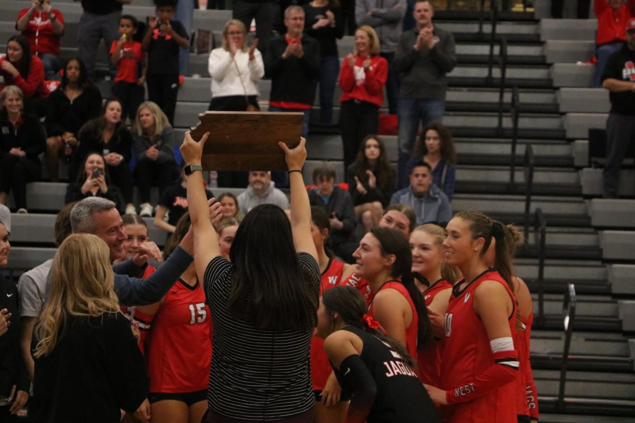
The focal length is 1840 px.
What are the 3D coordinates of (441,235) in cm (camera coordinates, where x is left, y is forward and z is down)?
(-73, 1089, 14)

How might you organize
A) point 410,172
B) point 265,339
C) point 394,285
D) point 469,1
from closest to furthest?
point 265,339
point 394,285
point 410,172
point 469,1

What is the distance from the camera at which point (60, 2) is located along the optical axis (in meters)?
25.4

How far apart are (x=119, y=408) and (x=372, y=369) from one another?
3.85 ft

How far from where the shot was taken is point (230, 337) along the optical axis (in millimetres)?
7312

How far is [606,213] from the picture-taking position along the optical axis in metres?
19.7

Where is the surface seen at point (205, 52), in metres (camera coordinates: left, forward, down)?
(1.43, 23.48, -2.03)

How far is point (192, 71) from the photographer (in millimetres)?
23531

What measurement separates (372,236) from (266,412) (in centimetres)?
287

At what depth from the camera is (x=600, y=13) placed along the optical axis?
22.3 meters

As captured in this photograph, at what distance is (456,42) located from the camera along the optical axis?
947 inches

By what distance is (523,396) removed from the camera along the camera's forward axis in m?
10.1

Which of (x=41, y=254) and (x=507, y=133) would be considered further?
(x=507, y=133)

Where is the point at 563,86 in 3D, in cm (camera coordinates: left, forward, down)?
(-305, 2278, -154)

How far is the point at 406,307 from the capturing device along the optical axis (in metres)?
9.34

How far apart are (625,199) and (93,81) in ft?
22.4

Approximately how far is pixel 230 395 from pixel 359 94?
42.1ft

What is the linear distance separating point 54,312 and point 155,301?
99 cm

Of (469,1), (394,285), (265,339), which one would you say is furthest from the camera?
(469,1)

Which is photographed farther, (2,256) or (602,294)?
(602,294)

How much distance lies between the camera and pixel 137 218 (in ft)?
38.3

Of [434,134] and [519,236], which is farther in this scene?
[434,134]

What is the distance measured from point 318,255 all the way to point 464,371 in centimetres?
279
